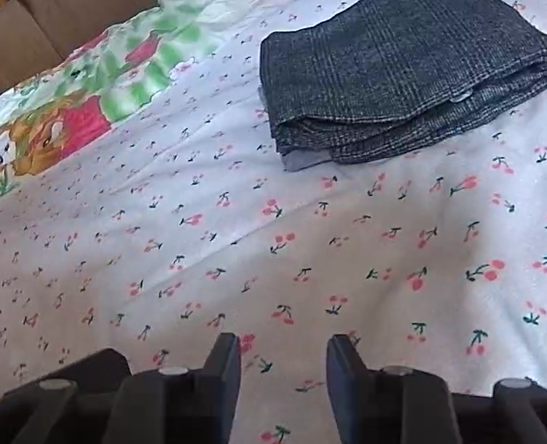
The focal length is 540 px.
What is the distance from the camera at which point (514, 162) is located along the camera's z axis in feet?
0.963

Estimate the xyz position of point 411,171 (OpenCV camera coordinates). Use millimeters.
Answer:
(90, -33, 345)

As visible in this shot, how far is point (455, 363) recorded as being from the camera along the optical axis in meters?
0.214

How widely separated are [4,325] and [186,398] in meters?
0.410

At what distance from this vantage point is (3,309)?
1.473 ft

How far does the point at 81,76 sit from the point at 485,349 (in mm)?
982

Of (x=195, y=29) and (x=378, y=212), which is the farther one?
(x=195, y=29)

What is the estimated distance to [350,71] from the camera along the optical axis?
1.355 feet

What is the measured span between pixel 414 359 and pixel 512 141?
168 mm

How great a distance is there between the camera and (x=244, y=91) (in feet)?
1.802

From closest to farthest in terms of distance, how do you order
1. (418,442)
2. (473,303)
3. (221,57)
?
(418,442) < (473,303) < (221,57)

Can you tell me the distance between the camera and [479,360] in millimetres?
208

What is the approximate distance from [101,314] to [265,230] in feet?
0.435

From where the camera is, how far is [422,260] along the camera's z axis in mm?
275

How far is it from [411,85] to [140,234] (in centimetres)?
23.9

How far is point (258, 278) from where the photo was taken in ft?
1.075

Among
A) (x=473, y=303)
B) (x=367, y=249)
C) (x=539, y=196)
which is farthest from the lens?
(x=367, y=249)

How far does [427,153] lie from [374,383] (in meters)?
0.278

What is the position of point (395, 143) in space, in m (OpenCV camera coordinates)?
(0.084, -0.054, 0.366)

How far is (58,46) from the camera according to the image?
2.203 meters

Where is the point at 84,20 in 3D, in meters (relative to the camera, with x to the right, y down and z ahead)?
(-0.838, -0.889, 2.176)

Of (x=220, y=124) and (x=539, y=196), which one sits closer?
(x=539, y=196)

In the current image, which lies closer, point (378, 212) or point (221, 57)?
point (378, 212)
